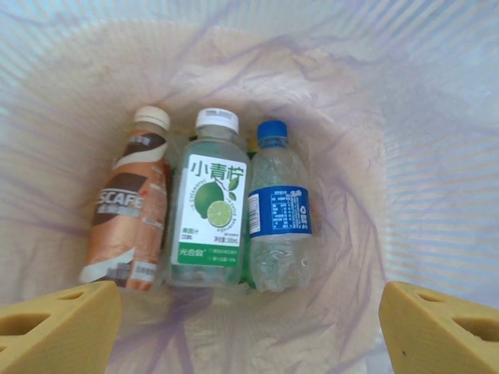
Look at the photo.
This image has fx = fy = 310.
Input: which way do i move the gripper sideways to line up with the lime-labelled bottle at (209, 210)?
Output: left
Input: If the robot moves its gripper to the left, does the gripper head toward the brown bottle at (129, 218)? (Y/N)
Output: Y
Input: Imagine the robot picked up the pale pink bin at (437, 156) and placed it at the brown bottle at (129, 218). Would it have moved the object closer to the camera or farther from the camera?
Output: farther
